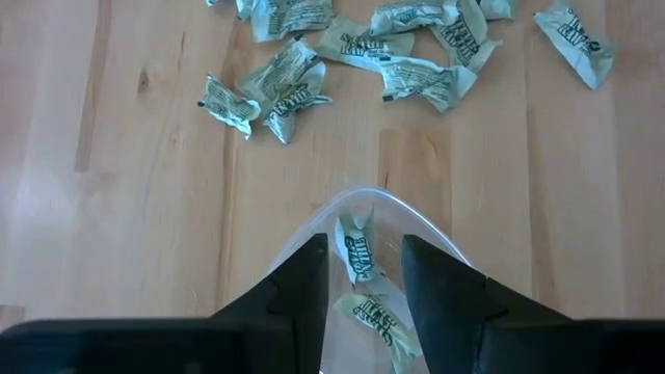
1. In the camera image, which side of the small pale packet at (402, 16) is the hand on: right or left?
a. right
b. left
b
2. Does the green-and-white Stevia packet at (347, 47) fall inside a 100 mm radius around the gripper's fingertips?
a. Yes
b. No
b
